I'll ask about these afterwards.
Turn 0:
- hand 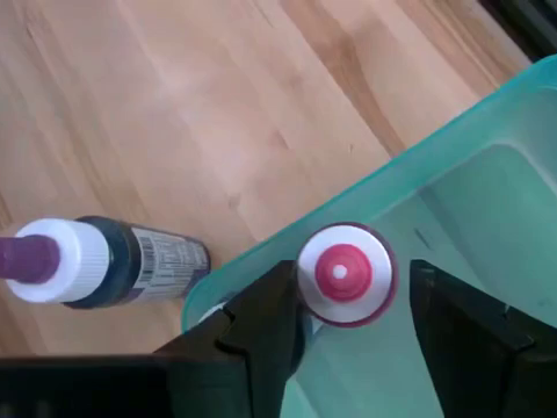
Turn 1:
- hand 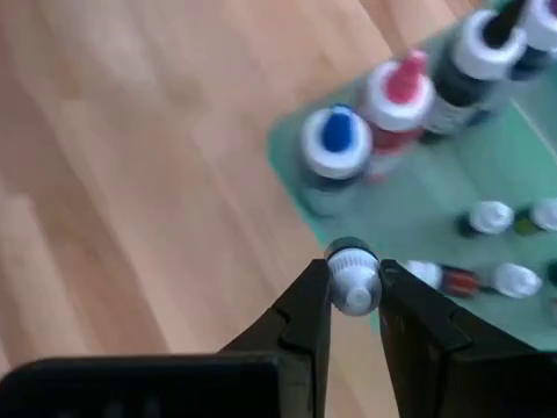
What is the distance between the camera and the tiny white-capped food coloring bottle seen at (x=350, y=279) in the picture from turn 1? About 9.6 cm.
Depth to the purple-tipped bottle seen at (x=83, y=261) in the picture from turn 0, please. About 12.8 cm.
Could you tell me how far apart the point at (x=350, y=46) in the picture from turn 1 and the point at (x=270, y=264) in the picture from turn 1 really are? About 16.5 cm.
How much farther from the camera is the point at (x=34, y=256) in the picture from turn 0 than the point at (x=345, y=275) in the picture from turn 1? 2.1 cm.
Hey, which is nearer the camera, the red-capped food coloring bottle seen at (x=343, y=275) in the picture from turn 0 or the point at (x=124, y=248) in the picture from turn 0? The red-capped food coloring bottle seen at (x=343, y=275) in the picture from turn 0.
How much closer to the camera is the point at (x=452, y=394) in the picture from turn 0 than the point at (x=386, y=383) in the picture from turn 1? 14.8 cm.
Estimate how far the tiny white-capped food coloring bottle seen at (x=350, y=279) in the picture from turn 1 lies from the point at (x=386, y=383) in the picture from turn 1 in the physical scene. About 16.1 cm.
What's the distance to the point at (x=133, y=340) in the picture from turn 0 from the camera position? About 21.6 cm.
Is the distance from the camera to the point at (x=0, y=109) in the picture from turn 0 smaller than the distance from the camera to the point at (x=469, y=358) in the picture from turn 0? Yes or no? No.
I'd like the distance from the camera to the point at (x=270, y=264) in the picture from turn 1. About 24.3 cm.
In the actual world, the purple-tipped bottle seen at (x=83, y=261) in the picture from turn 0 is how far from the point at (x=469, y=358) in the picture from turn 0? About 11.6 cm.
